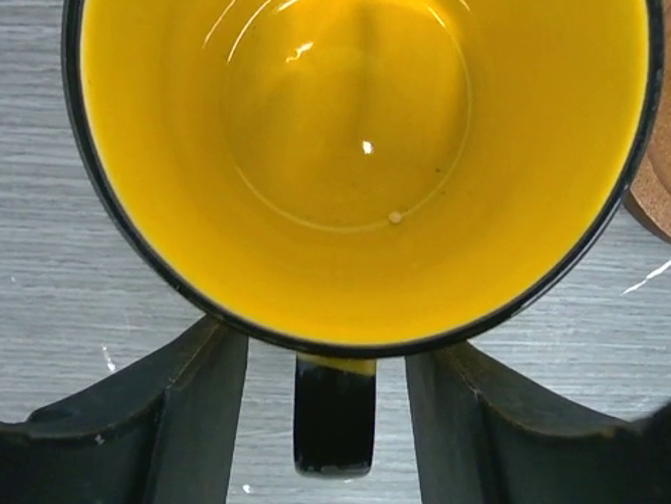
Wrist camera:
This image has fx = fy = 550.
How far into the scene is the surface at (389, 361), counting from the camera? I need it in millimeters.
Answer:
188
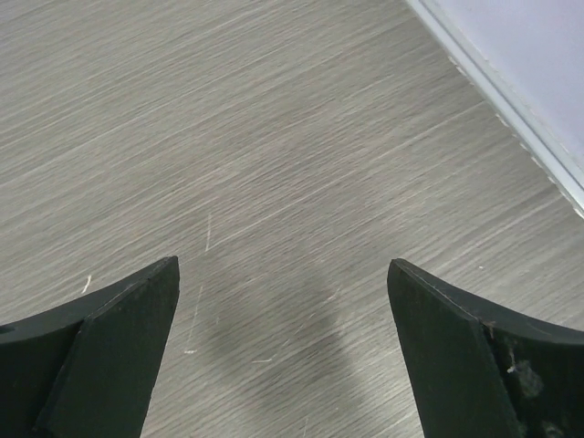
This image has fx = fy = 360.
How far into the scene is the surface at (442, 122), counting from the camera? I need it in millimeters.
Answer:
275
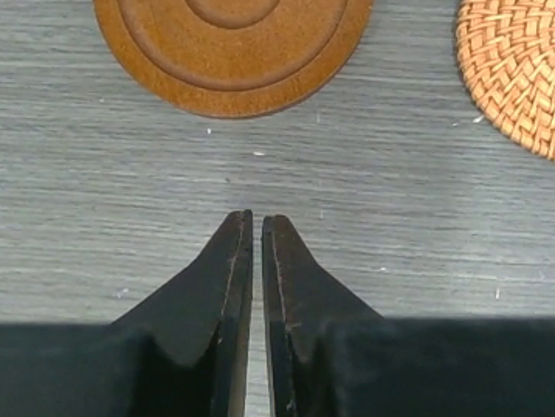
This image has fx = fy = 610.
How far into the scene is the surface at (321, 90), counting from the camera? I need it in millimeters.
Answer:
235
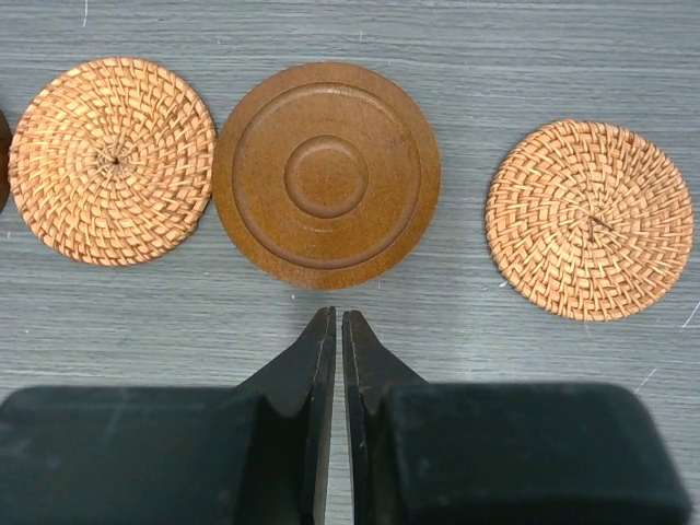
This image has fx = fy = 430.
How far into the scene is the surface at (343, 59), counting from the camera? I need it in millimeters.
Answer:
218
